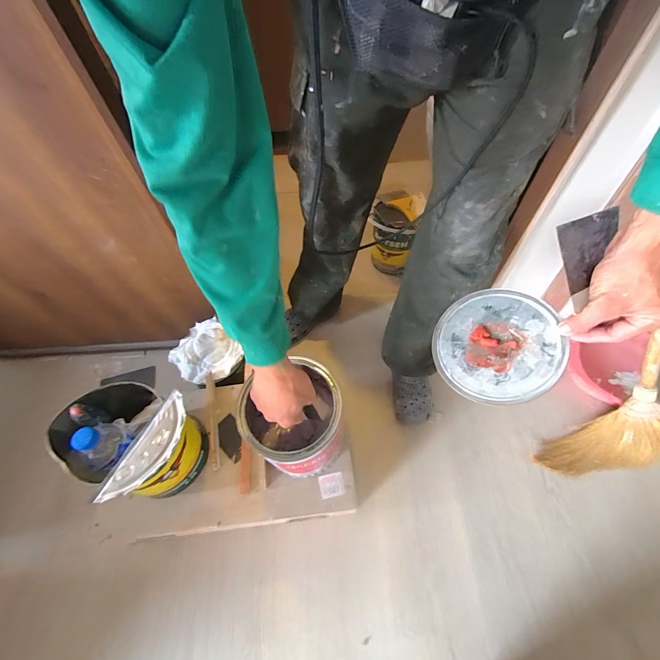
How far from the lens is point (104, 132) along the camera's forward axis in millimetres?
475

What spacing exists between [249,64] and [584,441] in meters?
1.037

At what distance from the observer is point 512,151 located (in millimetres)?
452

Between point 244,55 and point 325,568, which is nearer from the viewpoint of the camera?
point 244,55

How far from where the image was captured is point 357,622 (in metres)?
0.669

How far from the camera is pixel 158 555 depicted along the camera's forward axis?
73.0cm

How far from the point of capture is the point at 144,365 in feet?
3.331

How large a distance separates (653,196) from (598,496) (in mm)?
808

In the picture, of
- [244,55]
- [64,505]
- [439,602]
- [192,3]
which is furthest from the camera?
[64,505]

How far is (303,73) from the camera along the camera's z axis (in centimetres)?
47.9

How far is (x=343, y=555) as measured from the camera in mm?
728

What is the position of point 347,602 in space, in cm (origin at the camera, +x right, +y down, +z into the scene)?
(3.6, 57.6, 68.4)

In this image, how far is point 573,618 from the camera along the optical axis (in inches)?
25.93

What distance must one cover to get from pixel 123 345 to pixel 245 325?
874 mm

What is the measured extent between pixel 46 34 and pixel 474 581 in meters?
1.151

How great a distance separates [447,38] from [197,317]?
32.29 inches

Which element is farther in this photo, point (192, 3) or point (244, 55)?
point (244, 55)

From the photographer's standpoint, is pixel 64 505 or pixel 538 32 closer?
pixel 538 32

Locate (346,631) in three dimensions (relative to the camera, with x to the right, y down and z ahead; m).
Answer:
(0.033, 0.616, 0.661)

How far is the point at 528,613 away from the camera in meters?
0.669

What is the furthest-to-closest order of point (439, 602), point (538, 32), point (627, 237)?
point (439, 602) → point (538, 32) → point (627, 237)

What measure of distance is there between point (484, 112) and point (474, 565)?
87.4cm

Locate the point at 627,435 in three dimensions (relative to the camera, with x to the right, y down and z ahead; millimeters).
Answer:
(736, 261, 800)
